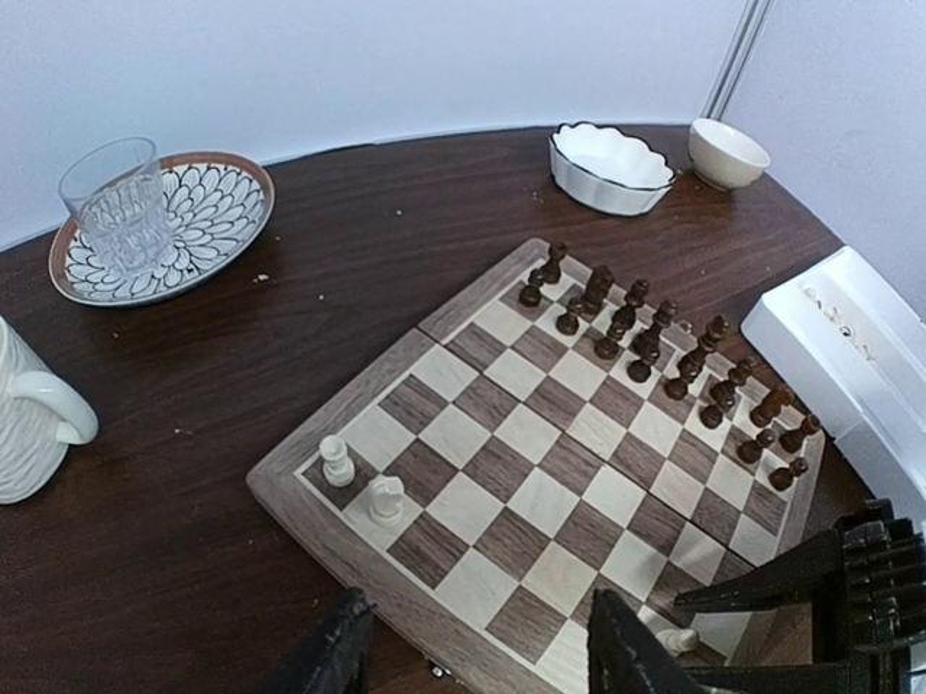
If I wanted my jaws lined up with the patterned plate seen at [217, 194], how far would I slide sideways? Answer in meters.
Just about 0.246 m left.
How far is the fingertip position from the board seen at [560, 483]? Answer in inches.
Looks like 6.9 in.
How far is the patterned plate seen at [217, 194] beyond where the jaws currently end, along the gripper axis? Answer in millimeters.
About 356 mm along the axis.
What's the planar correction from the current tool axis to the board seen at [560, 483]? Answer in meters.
Move the gripper 0.044 m right and 0.082 m down.
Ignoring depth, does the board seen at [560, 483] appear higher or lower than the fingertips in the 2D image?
In the 2D image, the board seen at [560, 483] appears higher than the fingertips.
